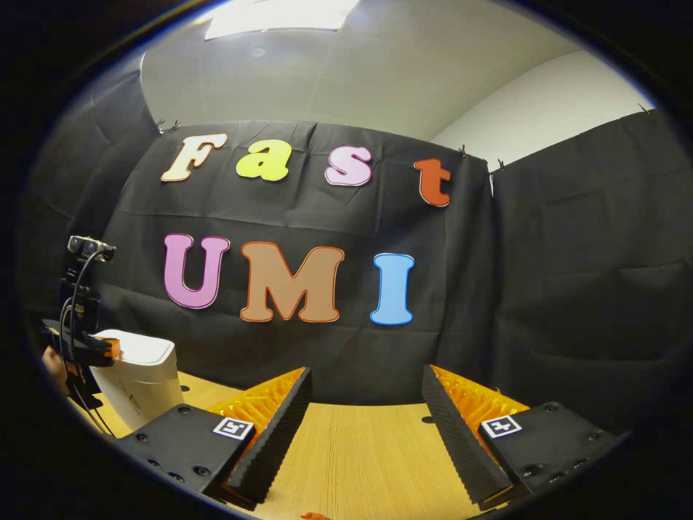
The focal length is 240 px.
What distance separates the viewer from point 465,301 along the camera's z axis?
0.912 m

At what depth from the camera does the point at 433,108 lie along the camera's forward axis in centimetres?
207.6

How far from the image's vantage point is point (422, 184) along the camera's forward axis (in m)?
1.011

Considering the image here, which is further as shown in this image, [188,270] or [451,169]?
[451,169]

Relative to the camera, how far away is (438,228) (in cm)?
96.3

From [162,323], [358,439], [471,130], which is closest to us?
[358,439]

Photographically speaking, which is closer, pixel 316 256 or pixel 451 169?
pixel 316 256

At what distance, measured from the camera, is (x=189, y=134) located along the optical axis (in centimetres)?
95.1

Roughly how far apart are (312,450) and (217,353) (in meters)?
0.536

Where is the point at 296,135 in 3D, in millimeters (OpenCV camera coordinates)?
(-249, -693, 1009)

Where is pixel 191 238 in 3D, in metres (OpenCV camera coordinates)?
(-0.588, -0.106, 0.771)

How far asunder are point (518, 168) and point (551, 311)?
0.979m

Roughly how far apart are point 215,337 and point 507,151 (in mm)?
2231

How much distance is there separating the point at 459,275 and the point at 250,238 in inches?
33.15

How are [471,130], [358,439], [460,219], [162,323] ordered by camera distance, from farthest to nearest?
1. [471,130]
2. [460,219]
3. [162,323]
4. [358,439]

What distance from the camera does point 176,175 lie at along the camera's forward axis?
2.750 feet

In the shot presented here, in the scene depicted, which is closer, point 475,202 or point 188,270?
point 188,270

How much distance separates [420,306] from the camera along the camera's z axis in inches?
34.58

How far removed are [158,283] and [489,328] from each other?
4.652 ft

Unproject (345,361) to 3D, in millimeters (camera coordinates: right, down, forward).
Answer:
(-6, 421, 808)

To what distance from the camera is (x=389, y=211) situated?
92.7 centimetres

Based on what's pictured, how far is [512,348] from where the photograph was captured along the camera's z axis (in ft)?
2.671

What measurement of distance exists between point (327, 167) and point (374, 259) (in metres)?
0.488
